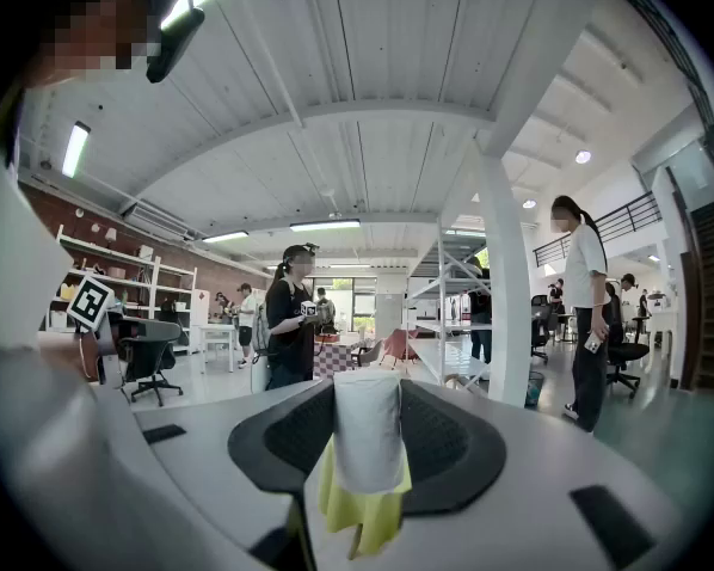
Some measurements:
Point to a white pillar, then give the depth in centimetres.
(506, 287), 114 cm
